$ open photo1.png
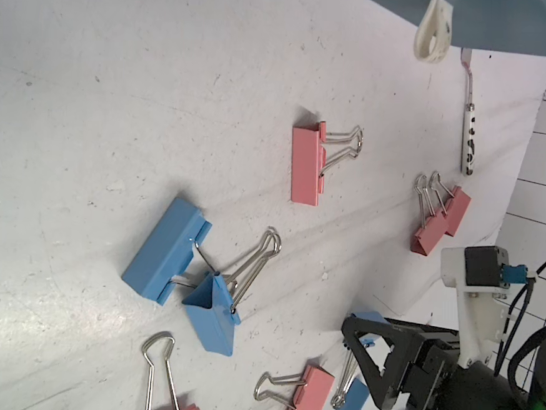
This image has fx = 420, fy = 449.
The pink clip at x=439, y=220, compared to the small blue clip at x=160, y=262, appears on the right side in the image.
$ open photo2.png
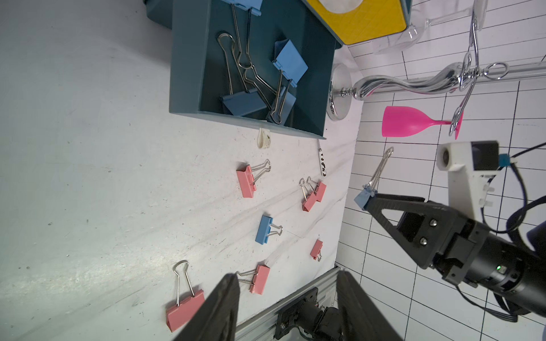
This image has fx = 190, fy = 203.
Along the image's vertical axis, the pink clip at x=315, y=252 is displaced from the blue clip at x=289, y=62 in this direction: down.
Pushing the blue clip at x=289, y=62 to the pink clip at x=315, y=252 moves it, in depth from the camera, farther
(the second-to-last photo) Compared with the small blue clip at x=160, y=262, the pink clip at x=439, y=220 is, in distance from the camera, farther.
